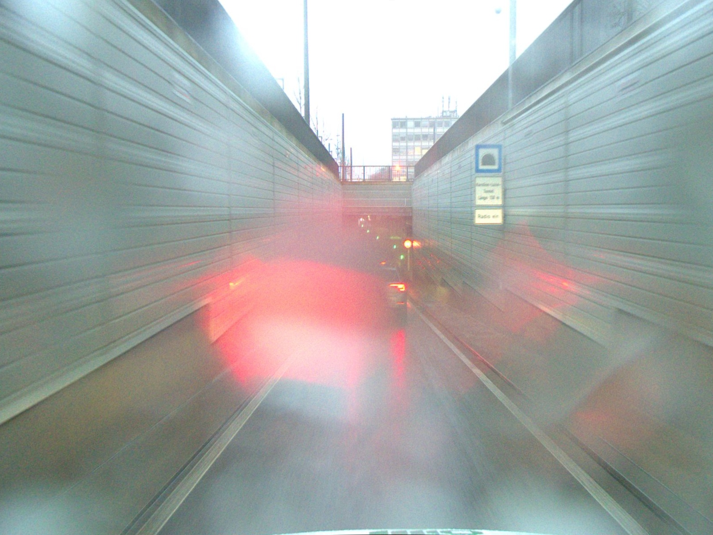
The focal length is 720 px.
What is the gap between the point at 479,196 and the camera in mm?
14937

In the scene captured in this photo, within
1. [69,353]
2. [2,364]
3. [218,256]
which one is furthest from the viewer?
[218,256]

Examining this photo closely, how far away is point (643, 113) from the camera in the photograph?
7.44 metres

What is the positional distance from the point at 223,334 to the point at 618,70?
5.80m

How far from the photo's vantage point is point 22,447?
4.06 m

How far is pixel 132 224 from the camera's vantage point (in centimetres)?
596

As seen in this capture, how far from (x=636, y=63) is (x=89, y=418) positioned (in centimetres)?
623

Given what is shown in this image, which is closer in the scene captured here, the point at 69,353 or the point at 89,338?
the point at 69,353

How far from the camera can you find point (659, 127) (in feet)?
23.0

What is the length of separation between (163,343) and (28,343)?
288 centimetres

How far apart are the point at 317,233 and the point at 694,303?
2097cm

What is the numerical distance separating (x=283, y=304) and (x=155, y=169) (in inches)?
375

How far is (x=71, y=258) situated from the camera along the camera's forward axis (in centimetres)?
472

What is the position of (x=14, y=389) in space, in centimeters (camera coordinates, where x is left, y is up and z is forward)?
(186, -63, 401)

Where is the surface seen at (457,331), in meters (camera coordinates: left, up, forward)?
(-2.12, -1.28, 14.98)

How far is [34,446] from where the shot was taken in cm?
422

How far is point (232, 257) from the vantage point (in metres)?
10.3

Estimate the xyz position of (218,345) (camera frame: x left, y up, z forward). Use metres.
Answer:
(1.74, -0.94, 9.18)

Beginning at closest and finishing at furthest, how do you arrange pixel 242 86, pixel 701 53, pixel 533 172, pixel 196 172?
pixel 701 53 → pixel 196 172 → pixel 242 86 → pixel 533 172

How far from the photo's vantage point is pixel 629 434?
256 inches

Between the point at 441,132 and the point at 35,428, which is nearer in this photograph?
the point at 35,428

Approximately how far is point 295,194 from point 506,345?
26.1 ft

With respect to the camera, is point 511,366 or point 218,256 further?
point 511,366
